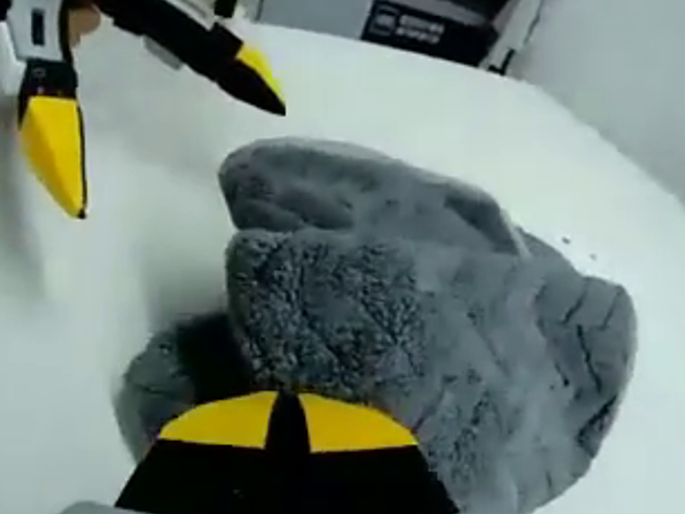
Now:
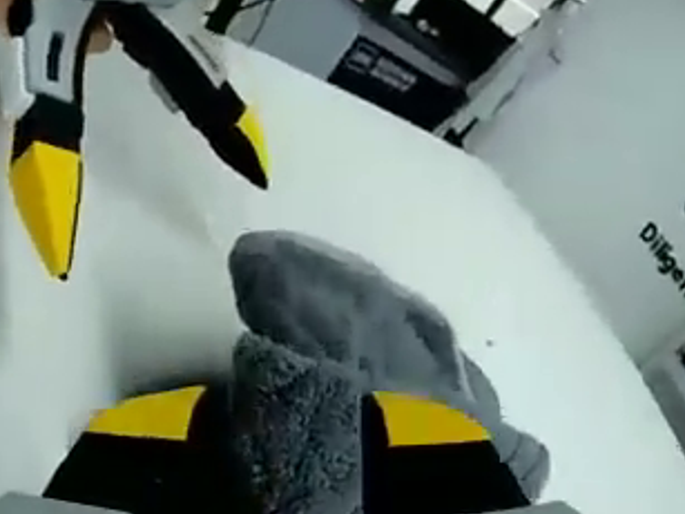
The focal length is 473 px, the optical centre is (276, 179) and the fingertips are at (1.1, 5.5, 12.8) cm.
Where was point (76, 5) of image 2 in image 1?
out of view
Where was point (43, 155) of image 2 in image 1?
[39, 106]
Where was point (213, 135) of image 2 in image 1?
[219, 77]
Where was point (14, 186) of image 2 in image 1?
[26, 154]
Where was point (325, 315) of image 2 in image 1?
[317, 198]
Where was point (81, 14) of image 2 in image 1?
out of view
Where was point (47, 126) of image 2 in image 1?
[41, 84]
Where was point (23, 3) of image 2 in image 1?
out of view
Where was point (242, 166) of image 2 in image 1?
[254, 97]
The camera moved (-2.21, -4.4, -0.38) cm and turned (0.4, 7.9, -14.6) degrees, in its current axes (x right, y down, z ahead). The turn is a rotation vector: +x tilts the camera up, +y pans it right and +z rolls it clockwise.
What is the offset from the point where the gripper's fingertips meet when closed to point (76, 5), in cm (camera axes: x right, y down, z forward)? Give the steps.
Same point in image 1: out of view, so can't triangulate
Estimated depth ~ 20.9 cm
Right of the camera ~ -10.0 cm
Down from the camera ~ -8.7 cm
From the fingertips = (right, down, depth) - fingertips = (-10.0, -8.7, 20.9) - (1.1, 5.5, 12.8) = (-11.1, -14.2, 8.1) cm
Between the fingers? no
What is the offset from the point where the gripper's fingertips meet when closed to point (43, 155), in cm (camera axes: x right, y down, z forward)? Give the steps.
Same point in image 1: (39, 106)
Lens distortion: too large to triangulate
Estimated depth ~ 17.3 cm
Right of the camera ~ -9.4 cm
Down from the camera ~ -1.0 cm
From the fingertips = (right, down, depth) - fingertips = (-9.4, -1.0, 17.3) - (1.1, 5.5, 12.8) = (-10.5, -6.5, 4.5) cm
Between the fingers? no
